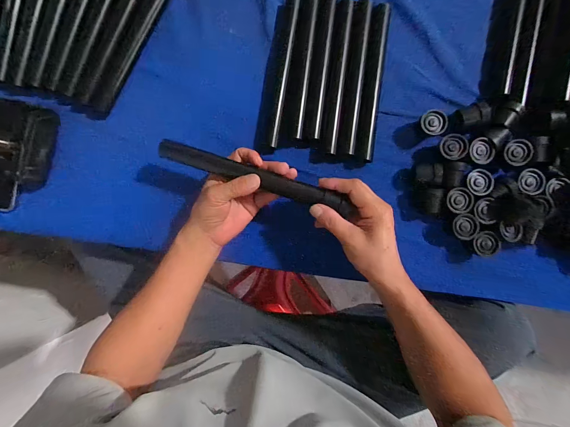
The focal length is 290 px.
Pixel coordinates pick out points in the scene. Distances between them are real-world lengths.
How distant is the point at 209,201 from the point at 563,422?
1.564 m

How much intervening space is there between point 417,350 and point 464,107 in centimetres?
33.4

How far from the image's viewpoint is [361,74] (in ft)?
1.304

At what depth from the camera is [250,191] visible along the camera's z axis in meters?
0.344

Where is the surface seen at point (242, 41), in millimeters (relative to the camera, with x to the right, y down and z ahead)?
(-62, -254, 421)

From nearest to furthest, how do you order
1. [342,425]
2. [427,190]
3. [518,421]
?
1. [342,425]
2. [427,190]
3. [518,421]

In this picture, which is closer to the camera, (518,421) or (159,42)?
(159,42)

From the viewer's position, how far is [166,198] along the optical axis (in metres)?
0.426

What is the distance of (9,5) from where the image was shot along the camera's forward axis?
0.411 m

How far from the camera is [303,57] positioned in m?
0.404

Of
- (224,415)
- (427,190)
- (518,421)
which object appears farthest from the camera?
(518,421)

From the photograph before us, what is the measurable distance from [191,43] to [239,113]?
0.411 feet

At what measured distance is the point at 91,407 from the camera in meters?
0.261

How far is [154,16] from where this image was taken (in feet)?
1.360

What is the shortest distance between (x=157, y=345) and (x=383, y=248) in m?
0.307

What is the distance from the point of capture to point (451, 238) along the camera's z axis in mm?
393

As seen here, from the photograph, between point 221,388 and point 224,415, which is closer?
point 224,415

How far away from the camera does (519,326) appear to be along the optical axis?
396 mm

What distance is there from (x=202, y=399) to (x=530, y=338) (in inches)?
17.01

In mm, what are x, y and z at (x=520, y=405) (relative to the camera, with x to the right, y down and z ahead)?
(935, 764, 1135)

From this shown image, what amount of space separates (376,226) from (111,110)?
0.408 meters

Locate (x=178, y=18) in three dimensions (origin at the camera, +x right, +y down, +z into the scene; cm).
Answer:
(-15.8, -28.8, 42.1)

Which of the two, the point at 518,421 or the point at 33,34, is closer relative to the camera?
the point at 33,34
